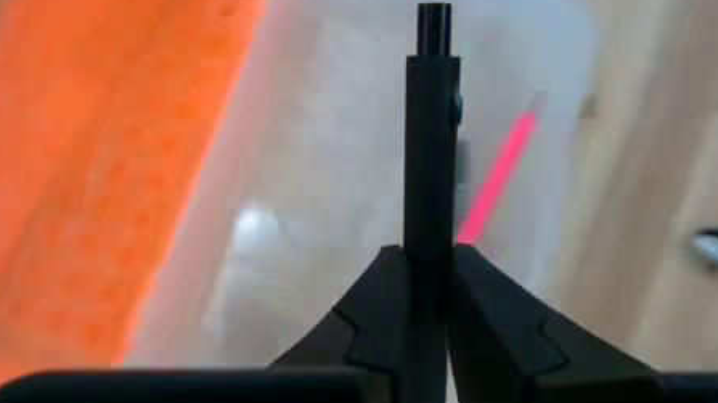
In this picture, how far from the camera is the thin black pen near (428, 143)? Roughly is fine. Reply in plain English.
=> The depth of the thin black pen near (428, 143) is 4 in.
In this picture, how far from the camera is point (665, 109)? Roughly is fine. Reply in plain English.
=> The depth of point (665, 109) is 9 in.
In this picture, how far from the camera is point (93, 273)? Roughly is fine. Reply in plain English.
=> The depth of point (93, 273) is 9 in.
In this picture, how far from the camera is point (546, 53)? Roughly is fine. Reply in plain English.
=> The depth of point (546, 53) is 10 in.
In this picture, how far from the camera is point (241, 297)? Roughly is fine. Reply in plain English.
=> The depth of point (241, 297) is 9 in.
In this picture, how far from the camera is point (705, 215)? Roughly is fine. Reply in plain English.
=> The depth of point (705, 215) is 9 in.
